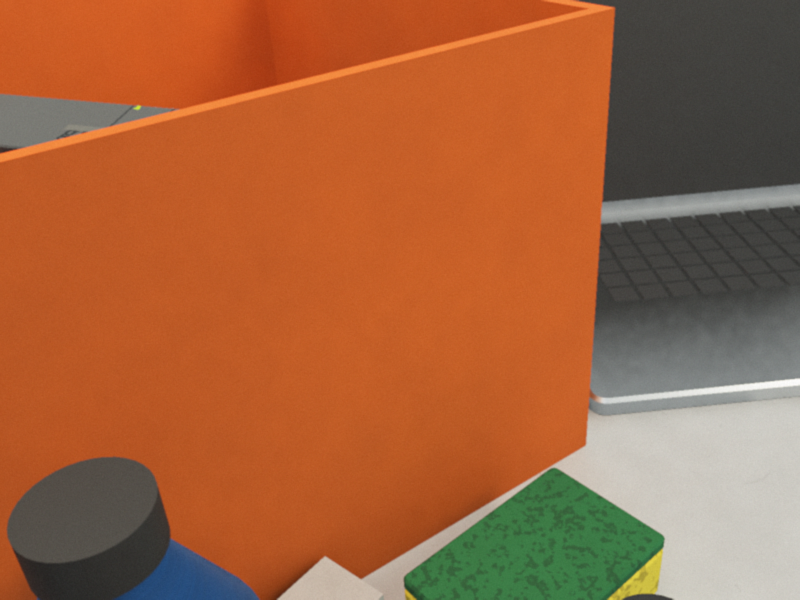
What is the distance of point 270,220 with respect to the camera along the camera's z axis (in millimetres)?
262

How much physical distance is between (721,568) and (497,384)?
124mm

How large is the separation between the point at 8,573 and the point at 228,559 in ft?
0.261

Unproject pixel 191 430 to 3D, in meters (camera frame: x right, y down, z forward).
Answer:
(-0.071, 0.044, 0.276)

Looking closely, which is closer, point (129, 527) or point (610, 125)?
point (129, 527)

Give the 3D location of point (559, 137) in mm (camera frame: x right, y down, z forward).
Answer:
(63, -65, 324)

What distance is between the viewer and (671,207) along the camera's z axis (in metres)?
0.636

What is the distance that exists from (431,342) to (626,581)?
0.392ft

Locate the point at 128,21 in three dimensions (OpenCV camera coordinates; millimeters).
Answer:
(-164, -169, 494)

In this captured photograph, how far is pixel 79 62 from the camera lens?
487 mm

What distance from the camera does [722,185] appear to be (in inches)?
24.94

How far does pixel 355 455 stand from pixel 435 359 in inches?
1.98

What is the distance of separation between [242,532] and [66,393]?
0.097m

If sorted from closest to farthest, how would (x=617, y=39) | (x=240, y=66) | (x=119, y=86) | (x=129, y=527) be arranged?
1. (x=129, y=527)
2. (x=119, y=86)
3. (x=240, y=66)
4. (x=617, y=39)

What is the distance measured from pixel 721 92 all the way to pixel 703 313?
0.660 feet

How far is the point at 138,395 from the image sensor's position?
259 millimetres

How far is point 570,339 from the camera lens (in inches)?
15.02

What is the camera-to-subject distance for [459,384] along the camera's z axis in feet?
1.141

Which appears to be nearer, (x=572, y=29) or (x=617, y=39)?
(x=572, y=29)

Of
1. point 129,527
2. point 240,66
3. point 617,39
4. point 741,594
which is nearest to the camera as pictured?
point 129,527

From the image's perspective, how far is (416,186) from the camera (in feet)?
0.956

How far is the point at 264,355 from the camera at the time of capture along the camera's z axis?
0.282m
